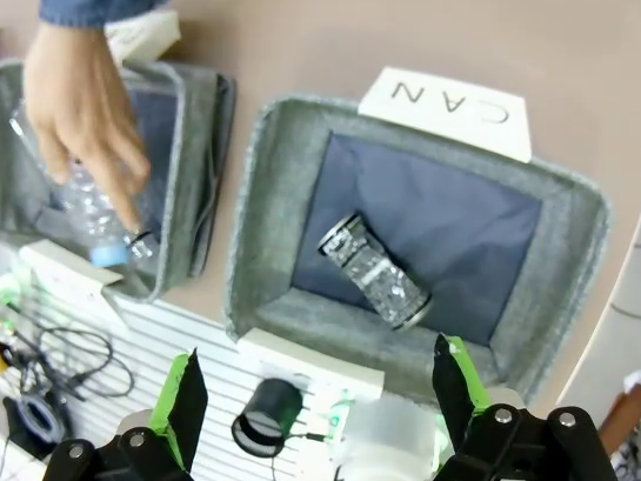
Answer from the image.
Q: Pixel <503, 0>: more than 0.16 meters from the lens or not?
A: Yes.
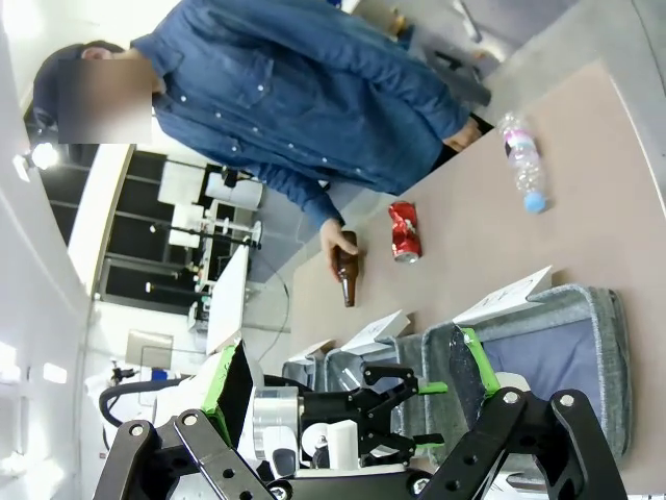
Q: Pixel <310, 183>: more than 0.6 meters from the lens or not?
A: Yes.
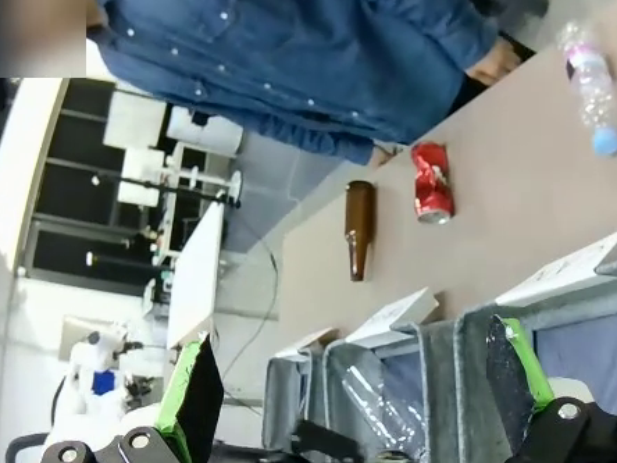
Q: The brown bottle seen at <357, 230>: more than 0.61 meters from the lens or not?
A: Yes.
